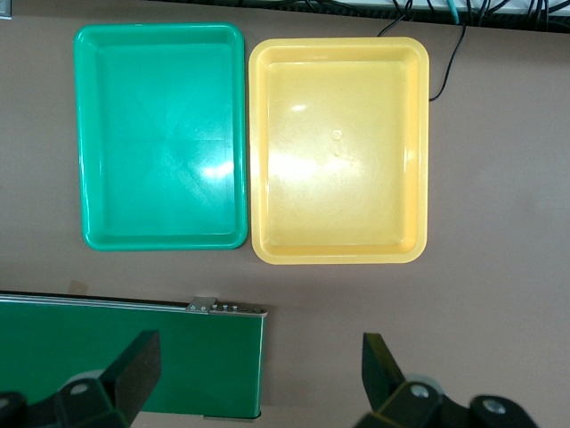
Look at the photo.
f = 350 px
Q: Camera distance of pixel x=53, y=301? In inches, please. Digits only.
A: 19.2
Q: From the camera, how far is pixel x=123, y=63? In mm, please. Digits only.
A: 533
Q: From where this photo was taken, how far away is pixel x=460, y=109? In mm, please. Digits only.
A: 537
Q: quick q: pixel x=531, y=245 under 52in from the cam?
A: Yes
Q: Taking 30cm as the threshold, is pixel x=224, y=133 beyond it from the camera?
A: Yes
